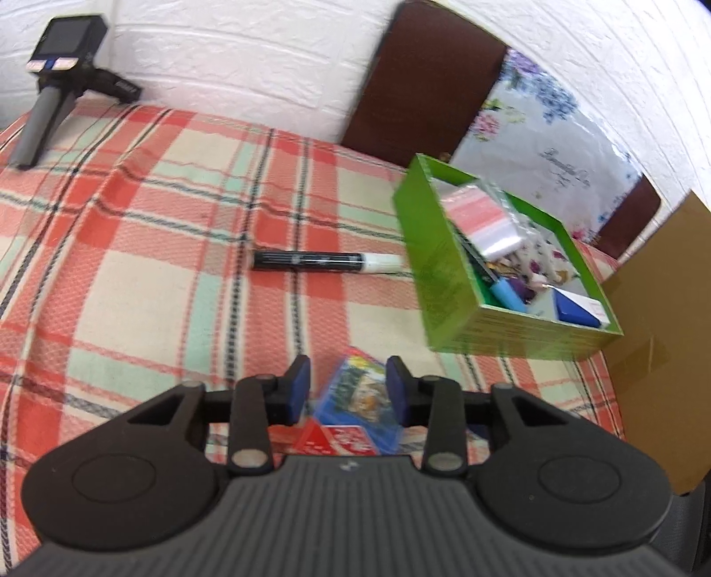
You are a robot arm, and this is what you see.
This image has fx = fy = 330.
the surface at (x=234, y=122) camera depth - 15.2 in
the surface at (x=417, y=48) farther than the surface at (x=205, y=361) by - 5.9 in
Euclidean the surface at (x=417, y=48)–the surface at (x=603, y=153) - 16.7 in
